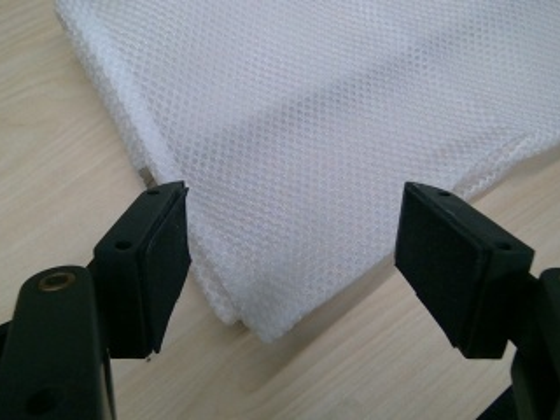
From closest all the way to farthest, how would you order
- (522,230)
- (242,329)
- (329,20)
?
(242,329), (522,230), (329,20)

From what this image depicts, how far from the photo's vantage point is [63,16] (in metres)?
0.199

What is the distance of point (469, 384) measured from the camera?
171mm

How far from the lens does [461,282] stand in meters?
0.082

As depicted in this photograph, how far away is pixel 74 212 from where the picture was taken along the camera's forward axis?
18.0 cm

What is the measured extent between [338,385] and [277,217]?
0.081 metres

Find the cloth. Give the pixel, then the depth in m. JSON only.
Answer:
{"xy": [317, 132], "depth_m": 0.200}

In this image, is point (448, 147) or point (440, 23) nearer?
point (448, 147)

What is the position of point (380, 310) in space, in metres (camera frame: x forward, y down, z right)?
(0.177, 0.047, 0.046)

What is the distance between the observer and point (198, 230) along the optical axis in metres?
0.176

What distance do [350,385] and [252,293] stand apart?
59 mm

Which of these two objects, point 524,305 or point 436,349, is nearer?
point 524,305

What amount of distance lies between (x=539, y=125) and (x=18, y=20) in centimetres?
29.5

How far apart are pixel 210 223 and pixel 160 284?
10.2cm

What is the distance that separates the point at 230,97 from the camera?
0.663 feet

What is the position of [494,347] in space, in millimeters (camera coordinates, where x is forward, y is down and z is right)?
(80, 29, 45)

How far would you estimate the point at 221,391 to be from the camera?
16.3 centimetres

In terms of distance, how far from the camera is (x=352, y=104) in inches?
8.10
